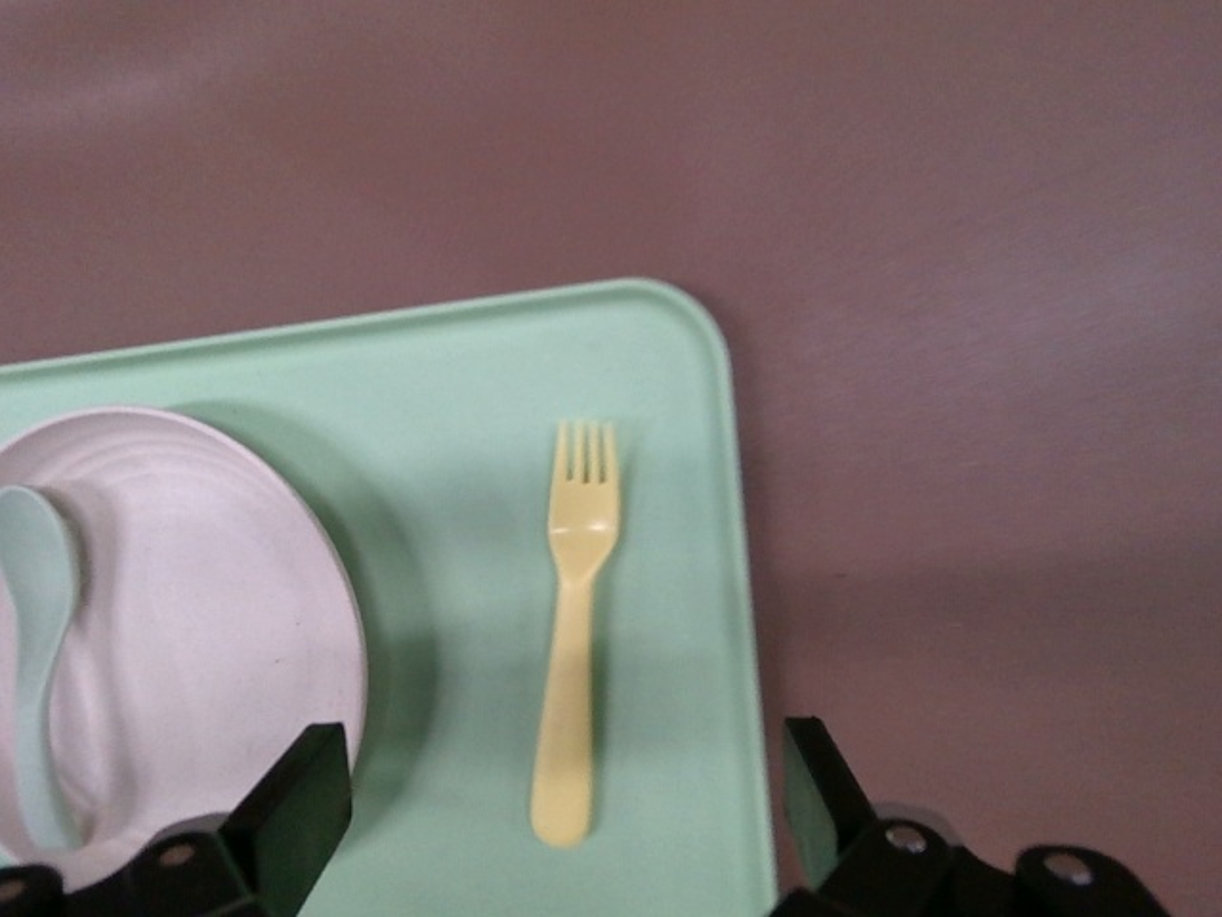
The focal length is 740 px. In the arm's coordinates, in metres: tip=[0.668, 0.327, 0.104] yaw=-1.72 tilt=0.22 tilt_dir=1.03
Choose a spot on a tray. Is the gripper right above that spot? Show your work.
Tray: at (409, 421)
Going straight down, the gripper lands at: (642, 619)
Gap right in the picture ~ -0.088 m
Gap up in the picture ~ 0.072 m
Picture right, in the arm's axes = (cos(yaw), sin(yaw)) = (cos(-1.72), sin(-1.72)) = (-0.149, -0.989)
Picture up, in the arm's axes = (-sin(yaw), cos(yaw)) = (0.989, -0.149)
Move = gap right * picture right + gap up * picture up = -0.088 * (-0.149, -0.989) + 0.072 * (0.989, -0.149) = (0.084, 0.076) m
New position = tip + move = (0.668, 0.327) + (0.084, 0.076) = (0.752, 0.403) m
Distance to move = sqrt(0.084**2 + 0.076**2) = 0.113 m
Lined up (within 0.02 m)? 0.113 >= 0.02, so no
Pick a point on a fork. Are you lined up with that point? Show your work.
Fork: at (583, 507)
Going straight down, the gripper lands at: (642, 619)
Gap right in the picture ~ -0.020 m
Gap up in the picture ~ 0.040 m
Picture right, in the arm's axes = (cos(yaw), sin(yaw)) = (cos(-1.72), sin(-1.72)) = (-0.149, -0.989)
Picture up, in the arm's axes = (-sin(yaw), cos(yaw)) = (0.989, -0.149)
Move = gap right * picture right + gap up * picture up = -0.020 * (-0.149, -0.989) + 0.040 * (0.989, -0.149) = (0.043, 0.014) m
New position = tip + move = (0.668, 0.327) + (0.043, 0.014) = (0.711, 0.341) m
Distance to move = sqrt(0.043**2 + 0.014**2) = 0.045 m
Lined up (within 0.02 m)? 0.045 >= 0.02, so no
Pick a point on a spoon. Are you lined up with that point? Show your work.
Spoon: at (41, 564)
Going straight down, the gripper lands at: (642, 619)
Gap right in the picture ~ -0.233 m
Gap up in the picture ~ 0.018 m
Picture right, in the arm's axes = (cos(yaw), sin(yaw)) = (cos(-1.72), sin(-1.72)) = (-0.149, -0.989)
Picture up, in the arm's axes = (-sin(yaw), cos(yaw)) = (0.989, -0.149)
Move = gap right * picture right + gap up * picture up = -0.233 * (-0.149, -0.989) + 0.018 * (0.989, -0.149) = (0.053, 0.228) m
New position = tip + move = (0.668, 0.327) + (0.053, 0.228) = (0.721, 0.555) m
Distance to move = sqrt(0.053**2 + 0.228**2) = 0.234 m
Lined up (within 0.02 m)? 0.234 >= 0.02, so no
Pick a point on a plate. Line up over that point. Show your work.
Plate: at (214, 640)
Going straight down, the gripper lands at: (642, 619)
Gap right in the picture ~ -0.173 m
Gap up in the picture ~ -0.015 m
Picture right, in the arm's axes = (cos(yaw), sin(yaw)) = (cos(-1.72), sin(-1.72)) = (-0.149, -0.989)
Picture up, in the arm's axes = (-sin(yaw), cos(yaw)) = (0.989, -0.149)
Move = gap right * picture right + gap up * picture up = -0.173 * (-0.149, -0.989) + (-0.015) * (0.989, -0.149) = (0.011, 0.173) m
New position = tip + move = (0.668, 0.327) + (0.011, 0.173) = (0.679, 0.500) m
Distance to move = sqrt(0.011**2 + 0.173**2) = 0.173 m
Lined up already (within 0.02 m)? 0.173 >= 0.02, so no
